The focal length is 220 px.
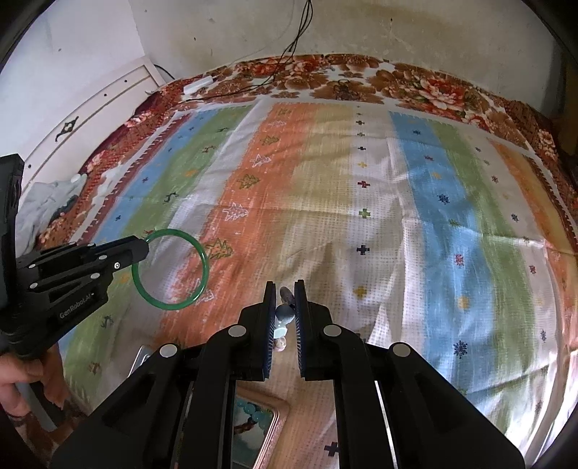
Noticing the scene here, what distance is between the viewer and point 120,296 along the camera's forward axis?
0.835ft

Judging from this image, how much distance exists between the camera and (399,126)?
434 mm

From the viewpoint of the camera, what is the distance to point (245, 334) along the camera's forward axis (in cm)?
7.1

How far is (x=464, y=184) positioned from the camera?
12.23 inches

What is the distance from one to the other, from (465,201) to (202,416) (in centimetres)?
41.9

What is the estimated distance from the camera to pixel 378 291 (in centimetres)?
23.0

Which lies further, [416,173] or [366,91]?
[366,91]

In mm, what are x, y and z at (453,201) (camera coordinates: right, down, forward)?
(273, -58, 288)

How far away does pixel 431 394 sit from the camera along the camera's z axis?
42 mm

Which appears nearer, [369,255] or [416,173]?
[369,255]

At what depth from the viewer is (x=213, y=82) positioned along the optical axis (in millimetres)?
743

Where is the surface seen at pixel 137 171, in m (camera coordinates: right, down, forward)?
(-0.389, -0.167, 0.457)

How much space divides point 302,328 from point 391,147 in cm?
42.2

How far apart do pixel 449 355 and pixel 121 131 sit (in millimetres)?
1139

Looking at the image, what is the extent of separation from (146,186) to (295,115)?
15.39 inches

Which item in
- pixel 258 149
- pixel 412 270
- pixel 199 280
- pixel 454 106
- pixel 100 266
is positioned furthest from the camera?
pixel 454 106

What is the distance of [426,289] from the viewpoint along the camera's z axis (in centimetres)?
22.0
